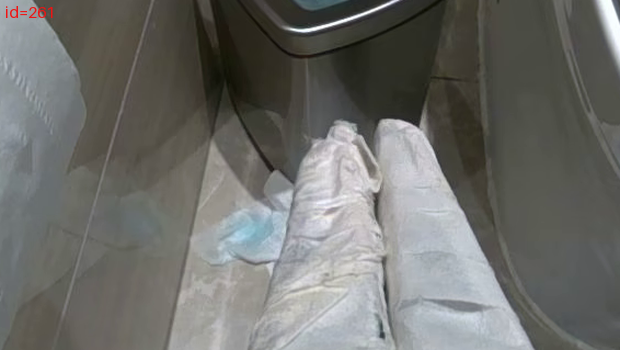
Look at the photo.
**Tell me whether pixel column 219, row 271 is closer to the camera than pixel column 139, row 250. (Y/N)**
N

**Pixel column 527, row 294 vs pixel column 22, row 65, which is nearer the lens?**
pixel column 22, row 65

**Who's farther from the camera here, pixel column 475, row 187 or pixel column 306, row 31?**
pixel column 475, row 187

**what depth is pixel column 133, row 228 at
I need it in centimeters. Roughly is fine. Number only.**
58

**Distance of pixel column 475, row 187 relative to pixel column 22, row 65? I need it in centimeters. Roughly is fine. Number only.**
71

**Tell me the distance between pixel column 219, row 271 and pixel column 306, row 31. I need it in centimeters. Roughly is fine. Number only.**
32

